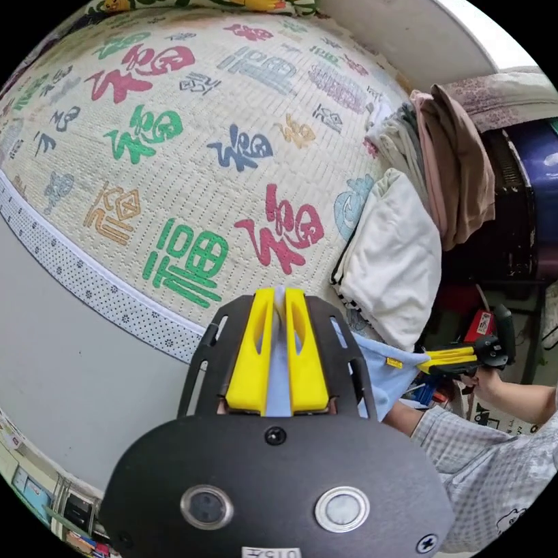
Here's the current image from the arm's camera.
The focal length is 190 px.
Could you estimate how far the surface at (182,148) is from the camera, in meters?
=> ~0.202 meters
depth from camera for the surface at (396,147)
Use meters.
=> ~0.313 meters
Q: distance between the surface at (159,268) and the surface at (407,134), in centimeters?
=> ~52.4 centimeters
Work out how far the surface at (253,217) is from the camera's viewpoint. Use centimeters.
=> ~24.5 centimeters
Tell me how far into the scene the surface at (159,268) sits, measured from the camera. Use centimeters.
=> ~20.4 centimeters
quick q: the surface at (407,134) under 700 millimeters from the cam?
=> Yes
